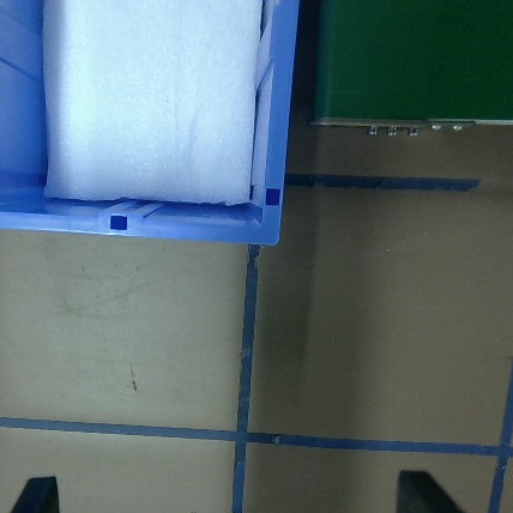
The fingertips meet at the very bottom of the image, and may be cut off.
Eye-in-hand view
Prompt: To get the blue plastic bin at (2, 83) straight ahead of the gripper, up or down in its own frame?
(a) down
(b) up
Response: (b) up

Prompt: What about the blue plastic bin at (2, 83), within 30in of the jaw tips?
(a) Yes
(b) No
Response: (a) Yes

